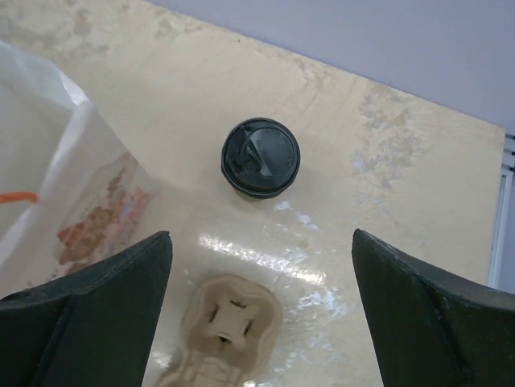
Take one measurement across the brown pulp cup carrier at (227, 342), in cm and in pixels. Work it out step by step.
True size: about 10.3 cm
Opposite edges: (182, 325), (268, 359)
Apparent size = sqrt((268 - 182)^2 + (359 - 325)^2) = 92 px
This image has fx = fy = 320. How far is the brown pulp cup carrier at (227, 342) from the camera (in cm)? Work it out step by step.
Distance from the camera = focal length * true size / apparent size = 320 * 10.3 / 92 = 35.8 cm
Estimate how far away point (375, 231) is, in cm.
46.6
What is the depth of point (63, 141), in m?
0.186
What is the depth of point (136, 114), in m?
0.462
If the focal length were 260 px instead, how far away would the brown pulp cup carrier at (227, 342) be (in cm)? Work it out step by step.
Distance from the camera = focal length * true size / apparent size = 260 * 10.3 / 92 = 29.1 cm
